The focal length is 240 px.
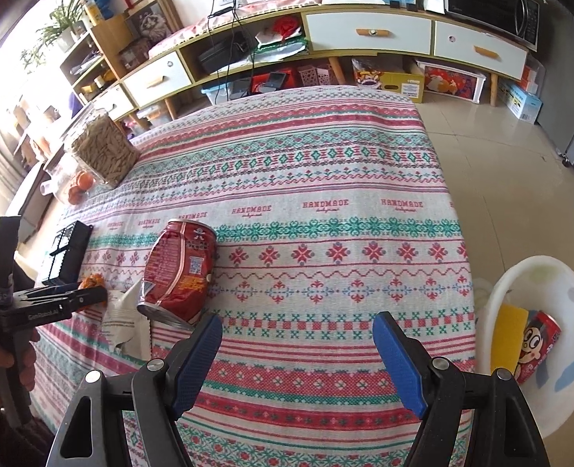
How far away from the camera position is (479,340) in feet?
0.435

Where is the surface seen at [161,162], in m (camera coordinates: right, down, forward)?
(-0.191, -0.110, 0.322)

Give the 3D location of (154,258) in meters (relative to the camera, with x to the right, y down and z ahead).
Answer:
(-0.114, 0.019, 0.185)

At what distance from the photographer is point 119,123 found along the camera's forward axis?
114.2 centimetres

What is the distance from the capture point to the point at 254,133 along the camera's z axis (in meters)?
0.296

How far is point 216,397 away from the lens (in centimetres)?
14.6

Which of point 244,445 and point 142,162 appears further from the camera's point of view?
point 142,162

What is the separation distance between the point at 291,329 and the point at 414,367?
0.358ft

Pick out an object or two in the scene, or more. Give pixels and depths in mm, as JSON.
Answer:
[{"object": "white bin", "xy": [504, 278], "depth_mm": 148}, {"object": "can", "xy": [178, 266], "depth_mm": 181}]

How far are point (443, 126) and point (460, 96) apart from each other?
1.110 feet

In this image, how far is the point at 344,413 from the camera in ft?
0.402

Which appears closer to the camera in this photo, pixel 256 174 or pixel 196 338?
pixel 196 338

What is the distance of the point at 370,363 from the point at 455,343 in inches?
2.65

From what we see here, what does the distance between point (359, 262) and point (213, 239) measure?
4.67 inches

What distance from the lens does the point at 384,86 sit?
2.493ft

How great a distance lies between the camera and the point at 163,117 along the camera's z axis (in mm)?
1109

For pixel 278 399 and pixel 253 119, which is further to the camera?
pixel 253 119

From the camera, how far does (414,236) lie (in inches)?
7.11
